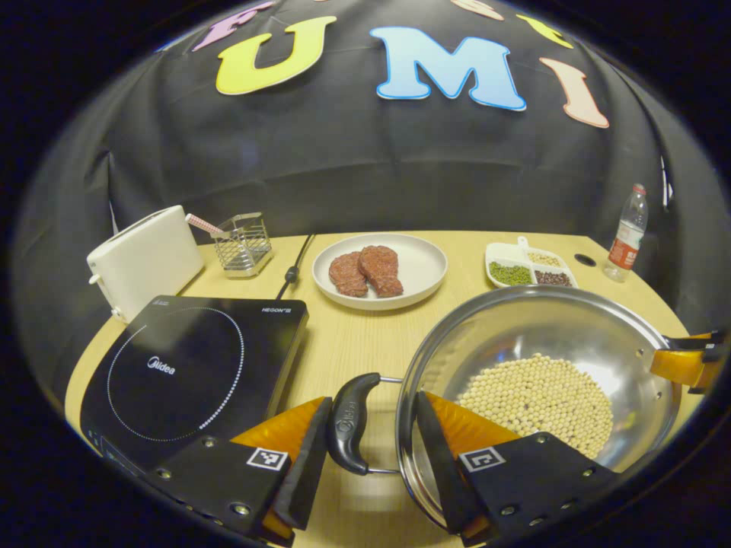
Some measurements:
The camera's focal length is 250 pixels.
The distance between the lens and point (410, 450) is 9.7 centimeters.
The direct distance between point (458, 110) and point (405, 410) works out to 61.5 centimeters.
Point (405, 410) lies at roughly 12.2 centimeters from the camera.
